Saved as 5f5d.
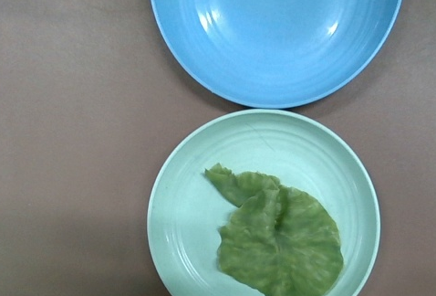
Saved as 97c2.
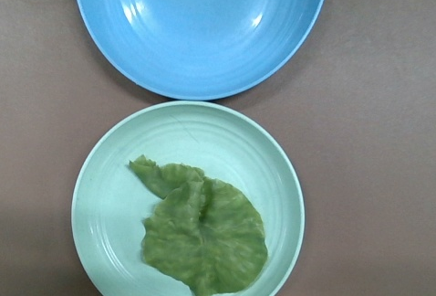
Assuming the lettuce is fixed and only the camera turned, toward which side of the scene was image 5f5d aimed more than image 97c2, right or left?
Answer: left
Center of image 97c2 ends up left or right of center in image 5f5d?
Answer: right
